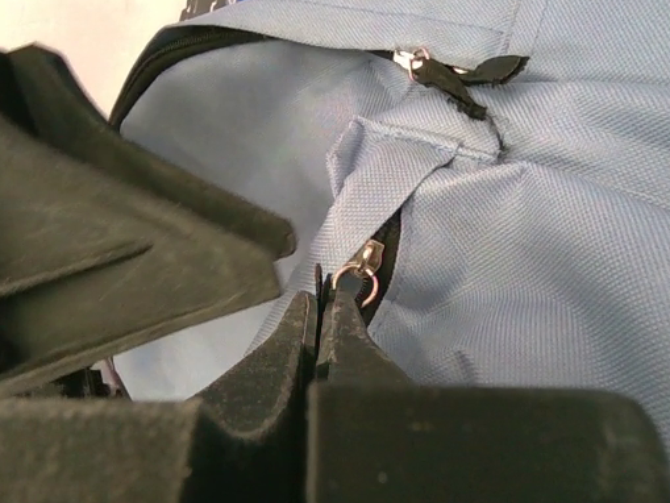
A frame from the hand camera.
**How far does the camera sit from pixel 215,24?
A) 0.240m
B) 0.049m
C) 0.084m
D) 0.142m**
A)

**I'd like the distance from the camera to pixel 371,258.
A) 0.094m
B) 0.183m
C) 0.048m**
B)

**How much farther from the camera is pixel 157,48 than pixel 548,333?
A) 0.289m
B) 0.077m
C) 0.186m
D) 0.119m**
D)

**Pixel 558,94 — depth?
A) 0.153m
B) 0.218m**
A)

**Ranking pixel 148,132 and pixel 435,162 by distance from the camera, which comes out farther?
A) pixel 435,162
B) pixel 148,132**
B)

